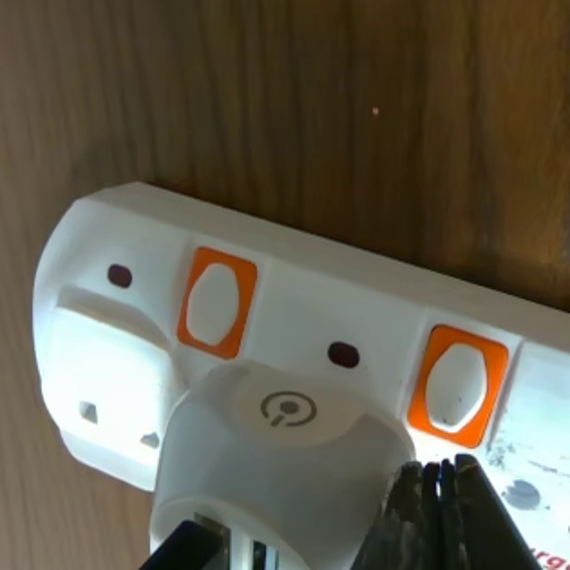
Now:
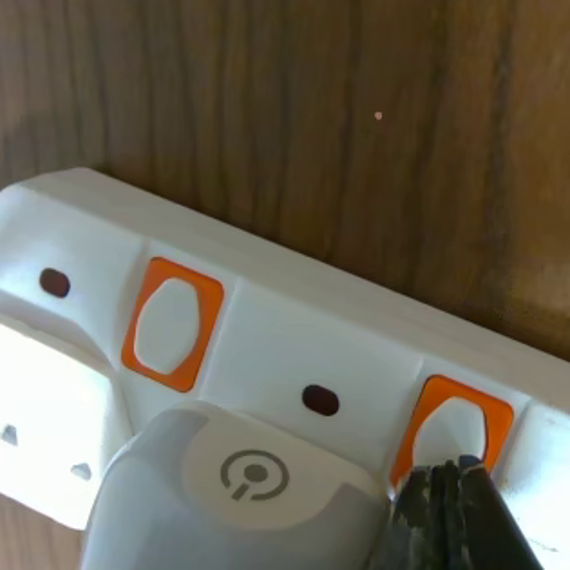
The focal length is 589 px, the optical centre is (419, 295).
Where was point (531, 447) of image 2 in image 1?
[526, 379]
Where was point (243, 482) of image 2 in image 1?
[279, 414]
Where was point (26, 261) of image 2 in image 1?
[96, 260]
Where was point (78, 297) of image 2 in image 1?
[139, 286]
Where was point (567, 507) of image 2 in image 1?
[561, 430]
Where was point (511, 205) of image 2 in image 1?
[494, 175]
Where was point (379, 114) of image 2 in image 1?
[376, 110]
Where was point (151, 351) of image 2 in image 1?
[200, 326]
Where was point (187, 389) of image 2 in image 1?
[232, 356]
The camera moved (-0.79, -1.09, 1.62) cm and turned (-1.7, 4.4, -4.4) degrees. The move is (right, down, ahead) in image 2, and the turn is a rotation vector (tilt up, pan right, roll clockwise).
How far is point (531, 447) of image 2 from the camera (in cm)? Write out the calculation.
In image 1: (526, 379)
Lens distortion: small
Without the rotation = (526, 379) rotated by (1.7, -4.4, 4.4) degrees = (474, 367)
Disparity in y = 367 - 447 = -80 px
Pixels from centre = 367 - 295 = 72 px
Depth = (focal length * move down - pixels from centre * move ahead) / disparity = (589 * (-1.09) - 72 * 1.62) / (-80) = (-642.01 - 116.64) / (-80) = -758.65 / (-80) = 9.5 cm
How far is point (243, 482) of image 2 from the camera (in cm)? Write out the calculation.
In image 1: (279, 414)
Lens distortion: small
Without the rotation = (279, 414) rotated by (1.7, -4.4, 4.4) degrees = (223, 385)
Disparity in y = 385 - 482 = -97 px
Pixels from centre = 385 - 295 = 90 px
Depth = (focal length * move down - pixels from centre * move ahead) / disparity = (589 * (-1.09) - 90 * 1.62) / (-97) = (-642.01 - 145.8) / (-97) = -787.81 / (-97) = 8.1 cm
